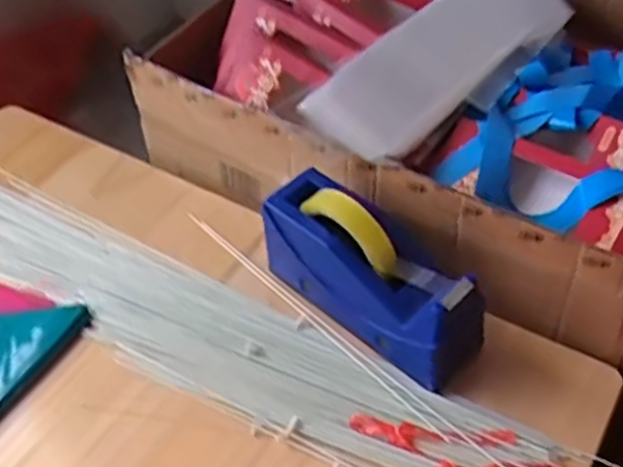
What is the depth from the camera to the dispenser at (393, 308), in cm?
62.1
